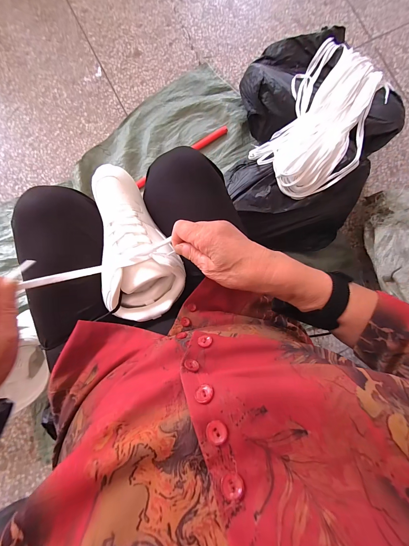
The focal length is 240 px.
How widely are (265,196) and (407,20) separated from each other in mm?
1022

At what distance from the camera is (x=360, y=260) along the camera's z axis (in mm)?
870

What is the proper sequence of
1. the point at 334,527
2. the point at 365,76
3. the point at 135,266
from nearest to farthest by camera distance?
1. the point at 334,527
2. the point at 135,266
3. the point at 365,76

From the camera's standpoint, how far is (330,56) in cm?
70.2

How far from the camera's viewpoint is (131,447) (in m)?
0.145

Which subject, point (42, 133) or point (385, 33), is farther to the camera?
point (385, 33)

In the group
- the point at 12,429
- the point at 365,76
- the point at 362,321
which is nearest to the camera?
the point at 362,321

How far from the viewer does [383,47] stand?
923 mm

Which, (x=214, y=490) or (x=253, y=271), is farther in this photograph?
(x=253, y=271)

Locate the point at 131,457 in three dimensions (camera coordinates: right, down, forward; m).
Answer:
(-0.043, 0.109, 0.143)

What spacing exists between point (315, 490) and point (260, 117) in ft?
2.923

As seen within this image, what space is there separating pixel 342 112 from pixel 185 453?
84.2 cm

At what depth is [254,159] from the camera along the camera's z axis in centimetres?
69.0

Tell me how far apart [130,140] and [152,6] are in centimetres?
52.2

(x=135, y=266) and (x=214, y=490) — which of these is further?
(x=135, y=266)

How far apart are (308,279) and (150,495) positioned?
0.738 feet

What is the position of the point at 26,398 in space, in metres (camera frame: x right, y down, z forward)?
(-0.387, 0.271, 0.524)

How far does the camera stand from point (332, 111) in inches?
25.91

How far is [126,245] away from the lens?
0.325 m

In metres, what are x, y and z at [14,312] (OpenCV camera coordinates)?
(-0.194, 0.040, 0.246)

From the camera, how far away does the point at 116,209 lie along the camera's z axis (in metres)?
0.334

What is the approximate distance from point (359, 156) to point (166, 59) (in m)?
0.749

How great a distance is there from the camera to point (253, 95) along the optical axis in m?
0.739
